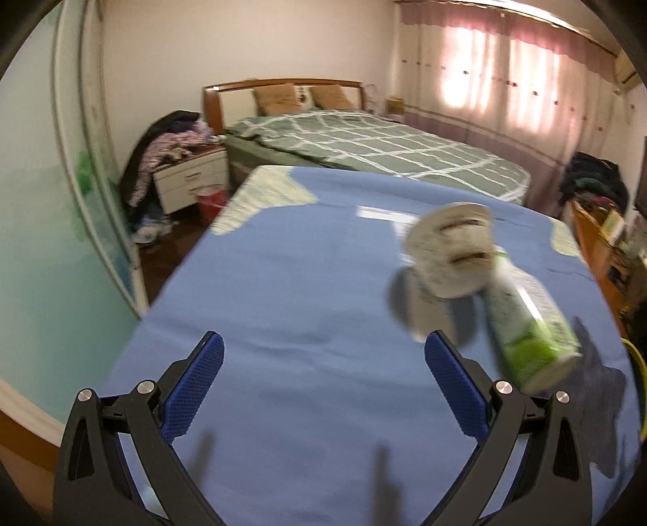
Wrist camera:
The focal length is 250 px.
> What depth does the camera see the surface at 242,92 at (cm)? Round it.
172 centimeters
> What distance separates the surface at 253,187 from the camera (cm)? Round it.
36 centimeters
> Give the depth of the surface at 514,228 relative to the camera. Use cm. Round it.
30 centimeters
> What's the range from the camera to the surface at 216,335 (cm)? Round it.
10 centimeters
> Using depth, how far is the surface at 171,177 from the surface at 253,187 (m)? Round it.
1.55 meters
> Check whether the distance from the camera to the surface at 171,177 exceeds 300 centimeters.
No
